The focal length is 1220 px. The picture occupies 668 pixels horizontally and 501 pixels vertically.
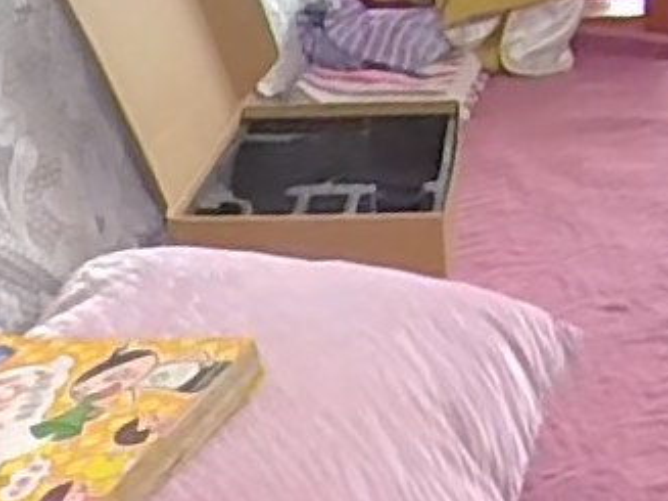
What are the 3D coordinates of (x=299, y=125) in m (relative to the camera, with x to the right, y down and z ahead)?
(-0.042, -0.149, 1.464)

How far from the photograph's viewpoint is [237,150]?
1.404 metres

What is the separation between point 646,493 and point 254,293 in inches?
11.61

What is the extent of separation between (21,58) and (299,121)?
0.501 meters

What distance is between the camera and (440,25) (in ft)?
5.966

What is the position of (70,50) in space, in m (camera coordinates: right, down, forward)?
(-0.239, -0.183, 1.091)

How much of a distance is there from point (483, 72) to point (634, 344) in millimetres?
853

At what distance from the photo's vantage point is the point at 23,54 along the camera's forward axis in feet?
3.365

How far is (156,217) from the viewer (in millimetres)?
1148

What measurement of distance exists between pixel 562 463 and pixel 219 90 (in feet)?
2.332

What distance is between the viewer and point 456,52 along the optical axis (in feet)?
5.972

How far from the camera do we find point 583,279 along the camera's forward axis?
118.9 centimetres

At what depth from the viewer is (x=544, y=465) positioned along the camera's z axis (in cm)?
89.0

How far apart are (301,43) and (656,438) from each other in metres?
0.984

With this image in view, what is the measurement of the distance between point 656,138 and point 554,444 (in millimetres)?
751

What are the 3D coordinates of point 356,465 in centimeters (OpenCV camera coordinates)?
(1.0, 10.7, 62.6)

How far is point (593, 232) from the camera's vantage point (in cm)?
130.9

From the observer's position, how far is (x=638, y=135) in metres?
1.579
